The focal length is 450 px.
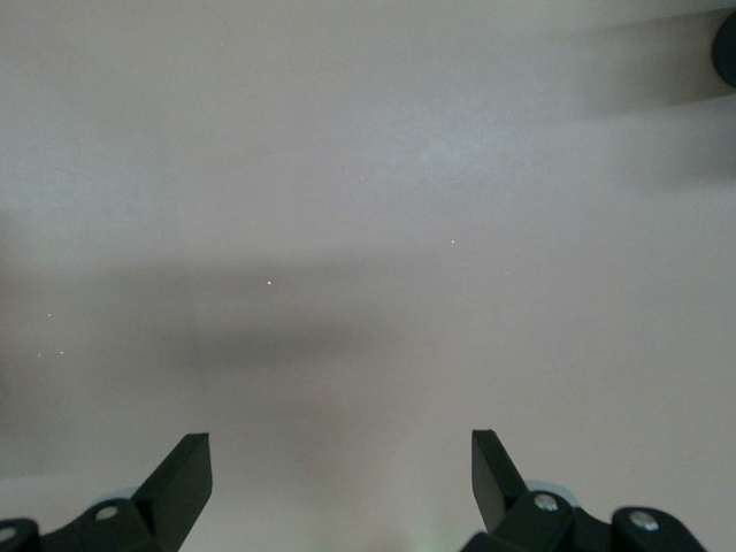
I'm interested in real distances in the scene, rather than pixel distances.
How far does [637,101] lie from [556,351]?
1.061ft

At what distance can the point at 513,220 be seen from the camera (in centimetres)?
56.1

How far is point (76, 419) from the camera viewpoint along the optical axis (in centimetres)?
63.7

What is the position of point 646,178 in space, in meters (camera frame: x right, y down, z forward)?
(0.341, -0.122, 0.545)

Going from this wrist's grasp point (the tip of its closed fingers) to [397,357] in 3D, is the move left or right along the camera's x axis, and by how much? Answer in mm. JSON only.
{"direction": "right", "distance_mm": 46}

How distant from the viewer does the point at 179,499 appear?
0.126 metres

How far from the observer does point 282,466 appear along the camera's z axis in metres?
0.635

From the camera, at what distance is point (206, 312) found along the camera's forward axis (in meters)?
0.600

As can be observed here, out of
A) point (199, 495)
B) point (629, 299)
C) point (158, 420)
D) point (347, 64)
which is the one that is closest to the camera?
point (199, 495)

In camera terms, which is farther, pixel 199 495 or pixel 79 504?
pixel 79 504

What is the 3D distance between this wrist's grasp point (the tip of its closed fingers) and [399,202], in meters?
0.431

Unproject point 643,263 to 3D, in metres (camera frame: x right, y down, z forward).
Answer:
(0.348, -0.018, 0.563)

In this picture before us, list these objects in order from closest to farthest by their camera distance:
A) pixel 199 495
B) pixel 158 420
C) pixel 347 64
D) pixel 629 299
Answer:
pixel 199 495 < pixel 347 64 < pixel 629 299 < pixel 158 420

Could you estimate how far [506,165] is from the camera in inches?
21.66

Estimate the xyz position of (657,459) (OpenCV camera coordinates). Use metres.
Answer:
(0.396, 0.251, 0.609)

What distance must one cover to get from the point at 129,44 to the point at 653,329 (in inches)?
29.85

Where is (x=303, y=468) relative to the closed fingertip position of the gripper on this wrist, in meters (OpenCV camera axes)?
(-0.086, 0.213, 0.471)

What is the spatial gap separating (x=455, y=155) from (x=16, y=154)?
0.566 m

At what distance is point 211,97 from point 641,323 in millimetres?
622

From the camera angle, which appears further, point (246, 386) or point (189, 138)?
point (246, 386)

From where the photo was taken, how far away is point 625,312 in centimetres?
57.5

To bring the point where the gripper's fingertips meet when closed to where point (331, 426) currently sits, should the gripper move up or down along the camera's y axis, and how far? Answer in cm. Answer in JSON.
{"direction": "down", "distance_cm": 14.7}

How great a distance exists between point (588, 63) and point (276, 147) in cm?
38.9

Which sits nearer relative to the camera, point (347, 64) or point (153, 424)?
point (347, 64)

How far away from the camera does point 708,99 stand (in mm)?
525

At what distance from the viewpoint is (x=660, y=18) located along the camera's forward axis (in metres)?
0.512

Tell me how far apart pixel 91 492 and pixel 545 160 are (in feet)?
2.604
